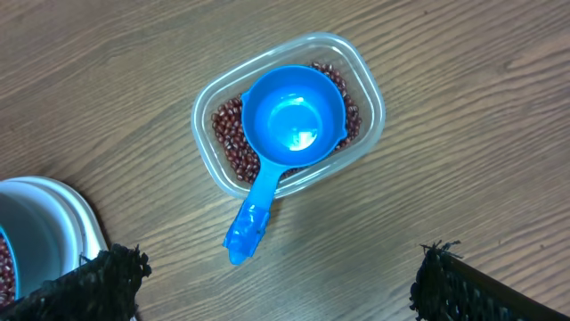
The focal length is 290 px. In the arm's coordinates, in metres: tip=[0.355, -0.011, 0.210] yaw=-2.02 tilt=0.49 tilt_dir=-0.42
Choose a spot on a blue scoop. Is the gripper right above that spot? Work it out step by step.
Blue scoop: at (294, 112)
Where the gripper would land: (285, 203)
Gap right in the image ≈ 0.008 m
Gap up in the image ≈ 0.088 m
Image right, in the arm's axes = (cos(yaw), sin(yaw)) = (cos(-2.02), sin(-2.02)) = (-0.434, -0.901)
Image up, in the arm's axes = (-sin(yaw), cos(yaw)) = (0.901, -0.434)
Move = gap right × image right + gap up × image up = 0.008 × (-0.434, -0.901) + 0.088 × (0.901, -0.434) = (0.076, -0.045) m
Goal = tip + move = (0.355, -0.011) + (0.076, -0.045) = (0.431, -0.056) m
Length of the move = √(0.076² + (-0.045)²) = 0.088 m
Lined up (within 0.02 m)? 0.088 ≥ 0.02, so no
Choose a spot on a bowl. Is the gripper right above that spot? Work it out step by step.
Bowl: at (321, 47)
Where the gripper would land: (285, 203)
Gap right in the image ≈ 0.032 m
Gap up in the image ≈ 0.143 m
Image right, in the arm's axes = (cos(yaw), sin(yaw)) = (cos(-2.02), sin(-2.02)) = (-0.434, -0.901)
Image up, in the arm's axes = (-sin(yaw), cos(yaw)) = (0.901, -0.434)
Move = gap right × image right + gap up × image up = 0.032 × (-0.434, -0.901) + 0.143 × (0.901, -0.434) = (0.115, -0.091) m
Goal = tip + move = (0.355, -0.011) + (0.115, -0.091) = (0.470, -0.102) m
Length of the move = √(0.115² + (-0.091)²) = 0.147 m
Lined up (within 0.02 m)? 0.147 ≥ 0.02, so no
